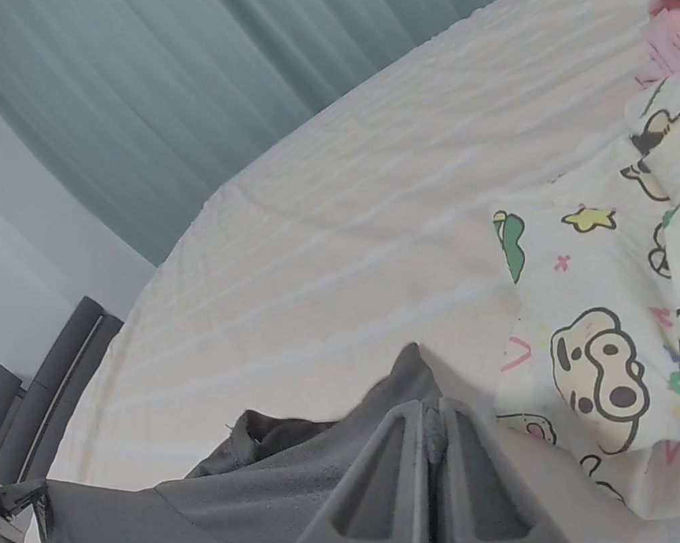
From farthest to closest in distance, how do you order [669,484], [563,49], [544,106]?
[563,49] → [544,106] → [669,484]

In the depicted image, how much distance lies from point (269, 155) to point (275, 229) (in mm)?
639

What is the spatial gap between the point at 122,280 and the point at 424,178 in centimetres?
245.4

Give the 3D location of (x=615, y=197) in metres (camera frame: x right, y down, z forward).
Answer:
(0.118, -0.030, 0.118)

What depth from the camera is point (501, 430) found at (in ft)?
0.47

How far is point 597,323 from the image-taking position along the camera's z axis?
3.69 inches

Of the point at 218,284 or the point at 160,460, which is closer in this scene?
the point at 160,460

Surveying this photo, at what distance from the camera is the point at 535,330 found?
12.6 cm

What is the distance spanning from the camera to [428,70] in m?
0.59

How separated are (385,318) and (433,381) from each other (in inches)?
2.79

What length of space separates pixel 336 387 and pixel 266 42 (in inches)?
54.72

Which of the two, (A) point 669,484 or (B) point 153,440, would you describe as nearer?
(A) point 669,484

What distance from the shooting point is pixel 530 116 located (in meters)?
0.27

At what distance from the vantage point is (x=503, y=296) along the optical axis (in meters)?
0.18

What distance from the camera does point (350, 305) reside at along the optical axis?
28.6cm

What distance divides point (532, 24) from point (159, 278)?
1.13 meters

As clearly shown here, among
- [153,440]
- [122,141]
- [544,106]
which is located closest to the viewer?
[544,106]

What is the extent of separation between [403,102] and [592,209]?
0.50 m

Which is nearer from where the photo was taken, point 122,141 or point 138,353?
point 138,353

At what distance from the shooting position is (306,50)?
1198 mm

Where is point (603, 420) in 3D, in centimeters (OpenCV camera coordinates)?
(7.8, 4.9, 8.5)

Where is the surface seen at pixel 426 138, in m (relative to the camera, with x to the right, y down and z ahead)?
(0.100, -0.157, 0.384)

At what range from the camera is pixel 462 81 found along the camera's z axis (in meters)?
0.43
